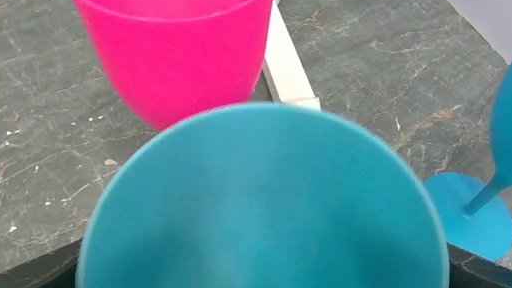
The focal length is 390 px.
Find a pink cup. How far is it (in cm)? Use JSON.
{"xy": [175, 9], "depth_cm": 20.4}
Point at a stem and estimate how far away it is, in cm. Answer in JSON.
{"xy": [497, 184], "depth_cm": 24.4}
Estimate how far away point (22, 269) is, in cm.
9.0
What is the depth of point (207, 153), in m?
0.111
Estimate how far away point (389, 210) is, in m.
0.104
